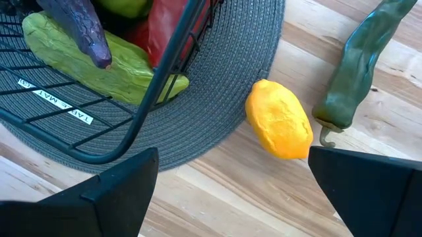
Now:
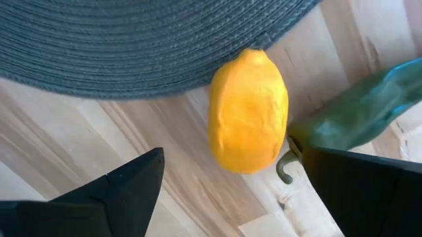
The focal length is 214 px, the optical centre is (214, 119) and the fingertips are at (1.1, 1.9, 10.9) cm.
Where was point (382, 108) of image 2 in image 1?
[357, 66]
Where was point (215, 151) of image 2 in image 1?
[269, 148]
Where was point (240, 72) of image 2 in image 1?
[256, 95]
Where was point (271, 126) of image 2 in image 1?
[292, 114]
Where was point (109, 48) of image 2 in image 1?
[181, 128]
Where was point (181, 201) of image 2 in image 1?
[277, 214]
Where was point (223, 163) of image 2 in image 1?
[280, 155]
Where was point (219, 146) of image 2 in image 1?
[270, 143]
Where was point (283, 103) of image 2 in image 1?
[291, 97]
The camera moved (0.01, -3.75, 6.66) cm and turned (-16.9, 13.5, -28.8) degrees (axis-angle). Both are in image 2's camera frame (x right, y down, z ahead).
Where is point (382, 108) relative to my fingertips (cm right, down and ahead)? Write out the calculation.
In image 1: (357, 66)
Lens distortion: small
Without the rotation = (357, 66) rotated by (16.9, -13.5, 28.8) degrees = (323, 69)
Parallax in x = 323 - 382 = -59 px
Pixels from centre = 323 - 214 = 109 px
Depth = (focal length * move right - pixels from centre * move ahead) / parallax = (214 * 0.01 - 109 * 6.66) / (-59) = (2.14 - 725.94) / (-59) = -723.8 / (-59) = 12.3 cm
Right of the camera = (x - centre x) * depth / focal length = (382 - 214) * 12.3 / 214 = 9.7 cm
Down from the camera = (y - centre y) * depth / focal length = (108 - 119) * 12.3 / 214 = -0.6 cm
Offset = (right, down, depth) - fingertips = (9.7, -0.6, 12.3) - (1.1, 1.9, 10.9) = (8.6, -2.5, 1.4) cm
Between the fingers? no
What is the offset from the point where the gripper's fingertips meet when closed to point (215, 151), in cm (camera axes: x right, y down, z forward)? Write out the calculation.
In image 1: (269, 148)
Lens distortion: small
Without the rotation = (269, 148) rotated by (16.9, -13.5, 28.8) degrees = (214, 97)
Parallax in y = 97 - 151 = -54 px
Pixels from centre = 97 - 119 = -22 px
Depth = (focal length * move down - pixels from centre * move ahead) / parallax = (214 * (-3.75) - (-22) * 6.66) / (-54) = (-802.5 - (-146.52)) / (-54) = -655.98 / (-54) = 12.1 cm
Right of the camera = (x - centre x) * depth / focal length = (215 - 214) * 12.1 / 214 = 0.1 cm
Down from the camera = (y - centre y) * depth / focal length = (151 - 119) * 12.1 / 214 = 1.8 cm
Offset = (right, down, depth) - fingertips = (0.1, 1.8, 12.1) - (1.1, 1.9, 10.9) = (-1.0, -0.1, 1.2) cm
Between the fingers? maybe
